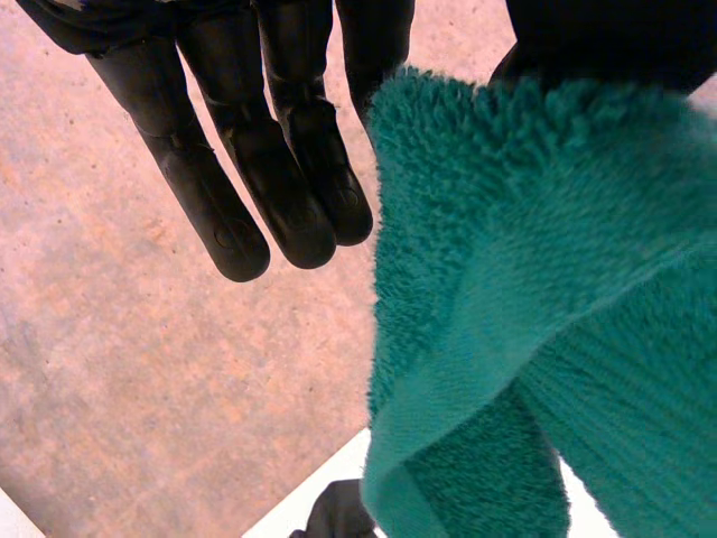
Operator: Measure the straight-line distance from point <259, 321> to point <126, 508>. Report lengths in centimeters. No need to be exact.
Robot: 29
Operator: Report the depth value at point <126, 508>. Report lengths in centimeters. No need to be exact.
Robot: 57
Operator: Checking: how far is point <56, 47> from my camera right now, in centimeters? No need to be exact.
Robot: 57
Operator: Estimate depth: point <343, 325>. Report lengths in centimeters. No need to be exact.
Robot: 67
